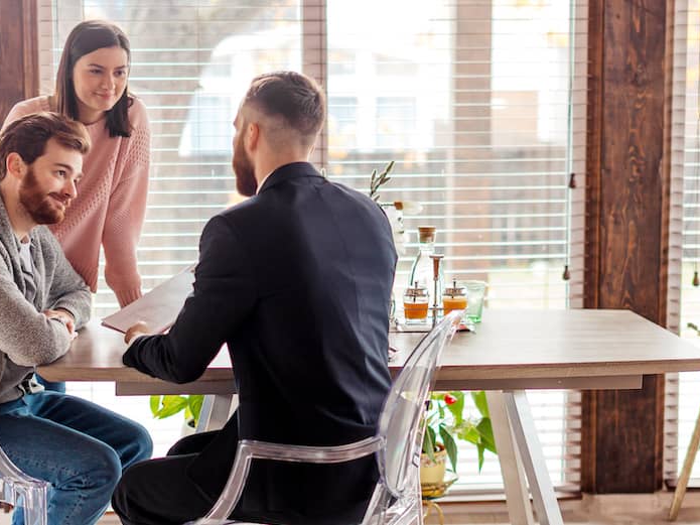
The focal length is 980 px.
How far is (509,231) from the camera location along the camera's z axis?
3094mm

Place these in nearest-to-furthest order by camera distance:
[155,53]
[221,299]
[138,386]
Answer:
[221,299] < [138,386] < [155,53]

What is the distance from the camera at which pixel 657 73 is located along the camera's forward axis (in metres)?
3.01

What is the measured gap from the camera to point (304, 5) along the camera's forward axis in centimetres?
294

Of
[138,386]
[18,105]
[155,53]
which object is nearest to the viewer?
[138,386]

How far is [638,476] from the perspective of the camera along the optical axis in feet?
10.4

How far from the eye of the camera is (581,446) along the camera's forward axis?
317 centimetres

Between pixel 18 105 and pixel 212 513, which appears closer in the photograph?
pixel 212 513

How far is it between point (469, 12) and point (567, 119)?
45 centimetres

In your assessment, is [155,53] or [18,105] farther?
[155,53]

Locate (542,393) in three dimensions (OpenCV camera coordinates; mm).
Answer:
(617, 420, 3164)

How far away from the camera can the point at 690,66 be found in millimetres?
3043

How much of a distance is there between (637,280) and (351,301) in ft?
5.28

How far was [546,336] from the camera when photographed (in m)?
2.30

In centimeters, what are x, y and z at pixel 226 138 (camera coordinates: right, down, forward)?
(-38, -38, 299)

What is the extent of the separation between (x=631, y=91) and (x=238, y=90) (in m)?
1.20

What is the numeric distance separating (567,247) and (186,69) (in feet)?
4.27

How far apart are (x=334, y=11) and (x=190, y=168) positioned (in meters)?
0.65

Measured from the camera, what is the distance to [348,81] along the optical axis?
2995mm

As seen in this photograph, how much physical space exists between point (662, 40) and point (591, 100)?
0.88 feet

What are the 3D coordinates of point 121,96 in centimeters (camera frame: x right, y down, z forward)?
(-56, -41, 241)

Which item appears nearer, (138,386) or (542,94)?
(138,386)

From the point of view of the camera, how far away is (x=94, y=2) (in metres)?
2.89
